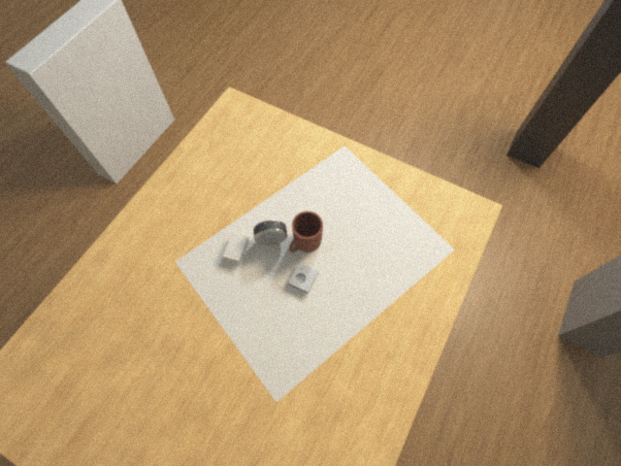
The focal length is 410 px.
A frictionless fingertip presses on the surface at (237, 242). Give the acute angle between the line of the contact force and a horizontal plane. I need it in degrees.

about 90 deg

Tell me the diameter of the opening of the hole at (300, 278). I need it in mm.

about 27 mm

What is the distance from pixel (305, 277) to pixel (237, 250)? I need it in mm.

about 184 mm

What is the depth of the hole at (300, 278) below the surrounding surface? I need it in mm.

about 11 mm

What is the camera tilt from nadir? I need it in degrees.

about 26 deg

